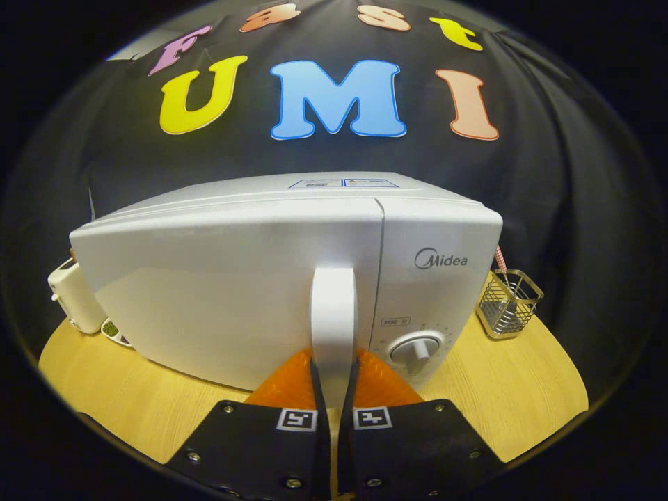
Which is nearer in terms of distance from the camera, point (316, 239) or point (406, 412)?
point (406, 412)

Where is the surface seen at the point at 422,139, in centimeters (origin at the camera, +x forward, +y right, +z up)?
(49.0, 22.7, 33.1)

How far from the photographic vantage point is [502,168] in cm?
47.3

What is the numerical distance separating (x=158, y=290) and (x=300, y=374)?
0.12 metres

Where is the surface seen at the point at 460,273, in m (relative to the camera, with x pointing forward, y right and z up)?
(0.114, 0.071, -0.014)

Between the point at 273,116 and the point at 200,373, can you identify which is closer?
the point at 200,373

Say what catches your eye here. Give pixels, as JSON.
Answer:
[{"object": "wooden table", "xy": [509, 396]}]

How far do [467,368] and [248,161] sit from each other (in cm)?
68.3

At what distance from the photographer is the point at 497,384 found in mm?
193

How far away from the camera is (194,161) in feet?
1.70

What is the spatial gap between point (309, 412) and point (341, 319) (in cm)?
5.0

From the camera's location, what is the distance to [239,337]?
5.62 inches

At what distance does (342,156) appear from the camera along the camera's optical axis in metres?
0.53

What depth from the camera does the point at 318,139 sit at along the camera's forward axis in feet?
1.67

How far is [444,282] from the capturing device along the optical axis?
11.6 cm

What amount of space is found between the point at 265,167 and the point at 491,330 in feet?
2.08

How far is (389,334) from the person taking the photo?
5.30 inches

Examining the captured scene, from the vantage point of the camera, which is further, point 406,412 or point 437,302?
point 437,302
